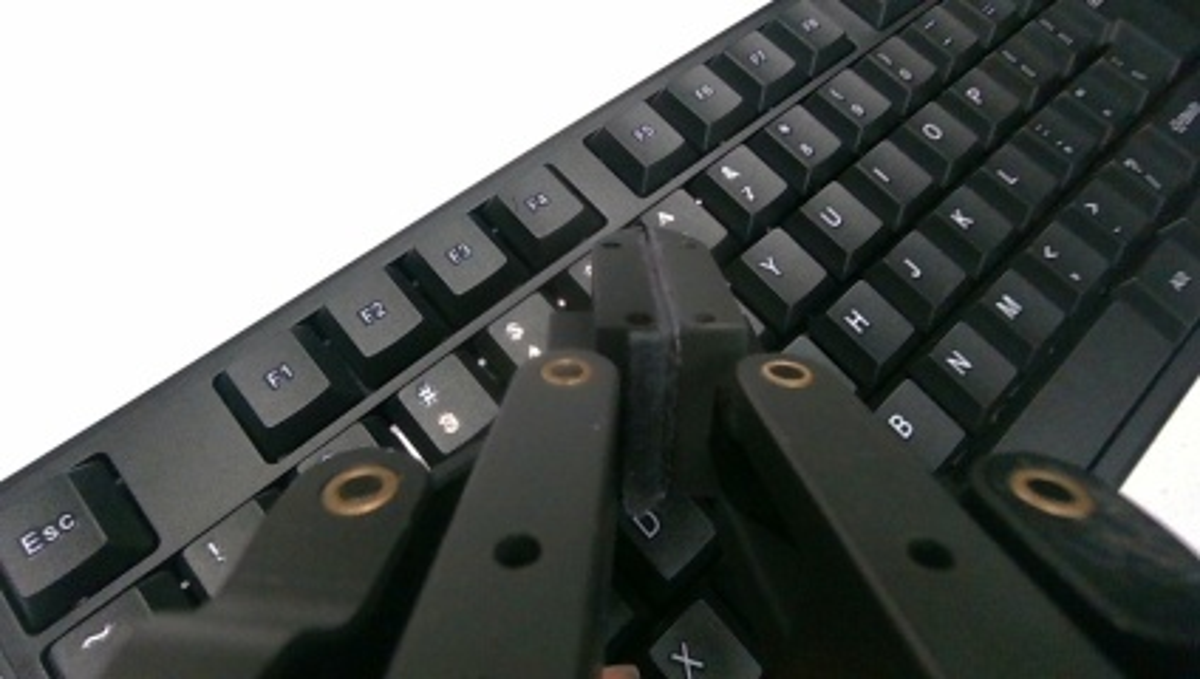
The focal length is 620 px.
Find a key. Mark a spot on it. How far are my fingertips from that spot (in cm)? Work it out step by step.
Where the fingertips would meet: pixel (627, 312), depth: about 10.8 cm
Key: pixel (77, 533), depth: about 9.1 cm
Ahead = object depth - fingertip depth = 9.1 - 10.8 = -1.7 cm
Right of the fingertips: about -8.2 cm
Down from the fingertips: about 3.4 cm
Straight-line distance = sqrt(ahead^2 + right^2 + down^2) = sqrt((-1.7)^2 + (-8.2)^2 + 3.4^2) = 9.0 cm
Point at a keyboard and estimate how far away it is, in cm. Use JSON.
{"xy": [182, 462], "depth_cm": 9.9}
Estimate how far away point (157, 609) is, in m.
0.09
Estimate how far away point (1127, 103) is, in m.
0.15
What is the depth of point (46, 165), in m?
0.14
